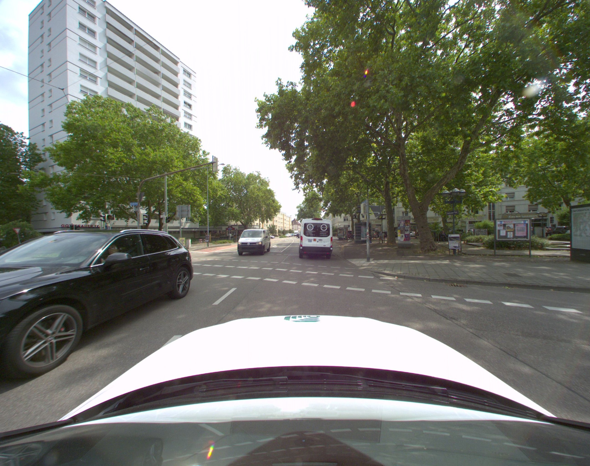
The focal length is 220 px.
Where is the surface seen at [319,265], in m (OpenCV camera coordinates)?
(1.01, 1.64, 10.79)

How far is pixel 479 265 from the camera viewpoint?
361 inches

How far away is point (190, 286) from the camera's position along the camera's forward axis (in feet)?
18.8

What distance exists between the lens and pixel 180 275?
5.37 m

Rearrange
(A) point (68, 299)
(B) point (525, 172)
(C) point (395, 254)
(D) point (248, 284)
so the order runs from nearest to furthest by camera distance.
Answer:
(A) point (68, 299)
(D) point (248, 284)
(C) point (395, 254)
(B) point (525, 172)

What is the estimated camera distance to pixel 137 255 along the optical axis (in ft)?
12.2

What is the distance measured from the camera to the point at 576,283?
6.19 m

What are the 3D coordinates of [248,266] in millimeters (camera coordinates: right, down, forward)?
(-2361, 1613, 10261)

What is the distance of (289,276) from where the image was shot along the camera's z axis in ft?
25.5

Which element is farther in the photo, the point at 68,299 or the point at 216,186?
the point at 216,186

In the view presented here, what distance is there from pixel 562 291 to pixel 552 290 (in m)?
0.18

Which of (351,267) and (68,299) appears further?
(351,267)

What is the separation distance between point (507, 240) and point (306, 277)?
1150 cm

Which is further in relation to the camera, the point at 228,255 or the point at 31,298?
the point at 228,255

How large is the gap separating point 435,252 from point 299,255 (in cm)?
908

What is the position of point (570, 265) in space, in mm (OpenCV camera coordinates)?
(10351, 1279, 8424)

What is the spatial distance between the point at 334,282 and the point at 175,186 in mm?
29416

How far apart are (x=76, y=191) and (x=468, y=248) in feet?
132

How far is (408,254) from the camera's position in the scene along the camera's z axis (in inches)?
585

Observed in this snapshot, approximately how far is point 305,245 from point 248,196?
41.6m

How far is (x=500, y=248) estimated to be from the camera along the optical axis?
14.5 meters

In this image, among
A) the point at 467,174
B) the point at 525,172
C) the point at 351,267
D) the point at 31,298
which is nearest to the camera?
the point at 31,298

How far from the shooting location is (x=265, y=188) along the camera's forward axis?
180 feet
